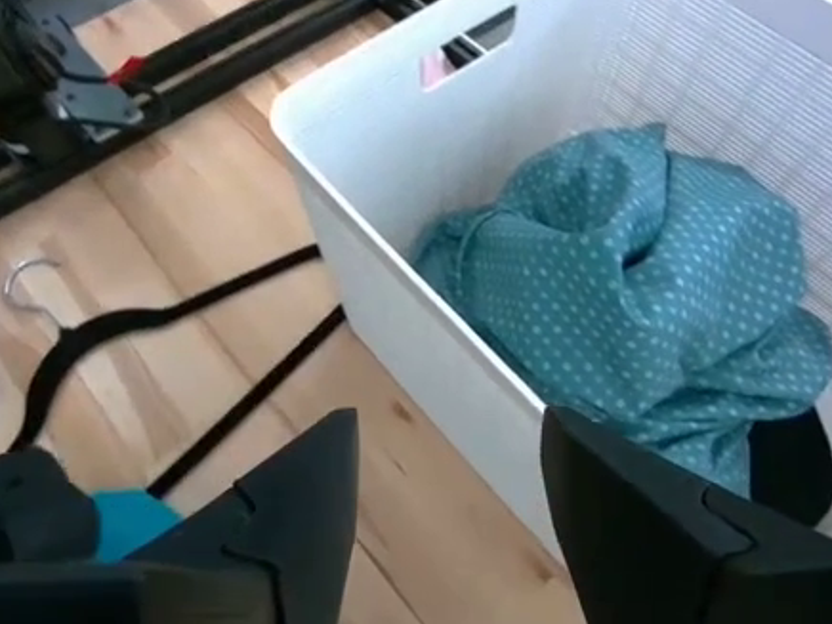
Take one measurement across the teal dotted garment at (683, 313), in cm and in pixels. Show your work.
True span ≈ 21.7 cm
Edges: (506, 188), (811, 404)
Span in the image = √((811 - 506)² + (404 - 188)²) = 374 px
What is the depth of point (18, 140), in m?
0.52
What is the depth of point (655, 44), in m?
0.43
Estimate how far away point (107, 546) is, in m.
0.41
